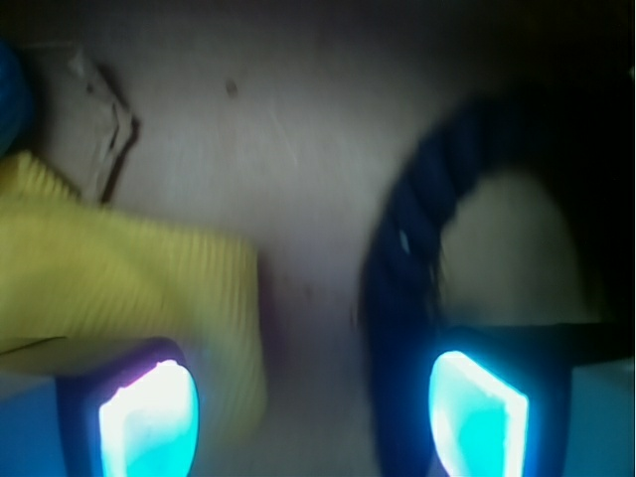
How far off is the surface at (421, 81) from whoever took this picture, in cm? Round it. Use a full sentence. From where the picture was taken, the surface at (421, 81) is about 13 centimeters away.
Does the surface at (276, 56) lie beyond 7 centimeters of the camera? Yes
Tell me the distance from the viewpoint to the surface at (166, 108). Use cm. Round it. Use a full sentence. Looking through the camera, the surface at (166, 108) is about 13 centimeters away.
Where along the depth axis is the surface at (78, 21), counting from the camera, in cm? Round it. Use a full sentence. The estimated depth of the surface at (78, 21) from the camera is 13 centimeters.
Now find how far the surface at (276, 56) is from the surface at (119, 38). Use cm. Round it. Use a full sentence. The estimated distance from the surface at (276, 56) to the surface at (119, 38) is 7 centimeters.
